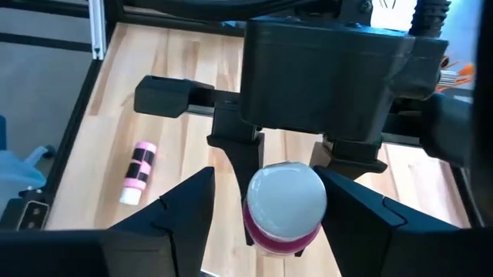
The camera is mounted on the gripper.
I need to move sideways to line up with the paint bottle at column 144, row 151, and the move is 0.174 meters left.
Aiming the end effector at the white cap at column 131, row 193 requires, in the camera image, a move down.
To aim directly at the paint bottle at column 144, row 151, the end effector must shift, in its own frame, down.
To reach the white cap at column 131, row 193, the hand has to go left.
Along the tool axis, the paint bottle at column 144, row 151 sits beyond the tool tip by 0.274 meters.
